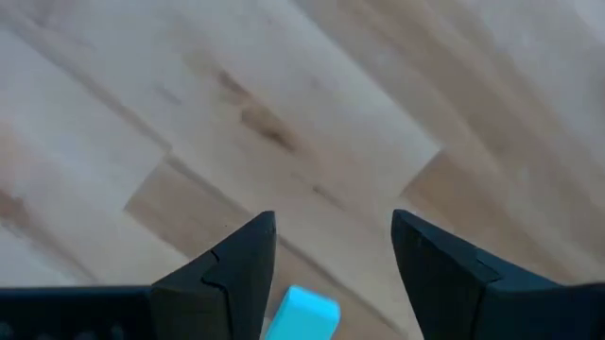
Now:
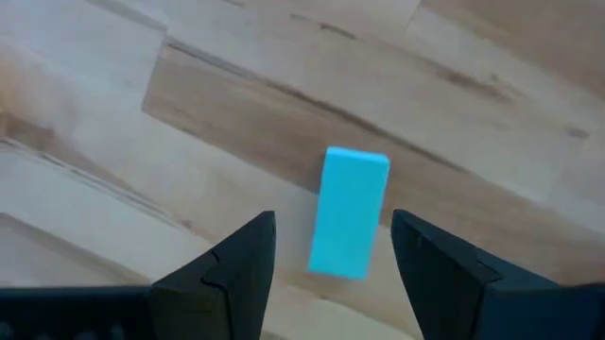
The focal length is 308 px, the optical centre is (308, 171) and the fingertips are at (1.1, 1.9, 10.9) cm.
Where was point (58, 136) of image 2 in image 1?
[25, 210]
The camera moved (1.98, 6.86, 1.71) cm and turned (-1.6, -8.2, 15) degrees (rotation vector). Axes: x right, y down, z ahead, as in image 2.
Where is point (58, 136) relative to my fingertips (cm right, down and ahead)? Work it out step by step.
Same point in image 1: (25, 210)
Lens distortion: small
Without the rotation = (25, 210) rotated by (1.6, 8.2, -15) degrees = (114, 256)
Parallax in y = 256 − 136 = 120 px
Pixels from centre = 256 − 171 = 85 px
Depth = (focal length × move down − pixels from centre × move ahead) / parallax = (308 × 6.86 − 85 × 1.71) / 120 = (2112.88 − 145.35) / 120 = 1967.53 / 120 = 16.4 cm
Right of the camera ≈ -13.5 cm
Down from the camera ≈ -1.9 cm
From the fingertips = (right, down, depth) − fingertips = (-13.5, -1.9, 16.4) − (1.1, 1.9, 10.9) = (-14.6, -3.8, 5.5) cm
Is that point where the fingertips would close? no
